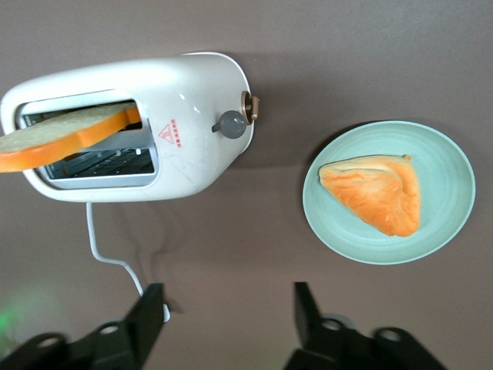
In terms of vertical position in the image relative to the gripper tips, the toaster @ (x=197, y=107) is further up.
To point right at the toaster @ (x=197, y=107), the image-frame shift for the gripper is up.
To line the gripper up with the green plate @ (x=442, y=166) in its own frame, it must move 51 mm up.
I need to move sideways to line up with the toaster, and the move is 34 mm left.
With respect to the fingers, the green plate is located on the right.
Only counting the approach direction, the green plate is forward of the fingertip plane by 207 mm.
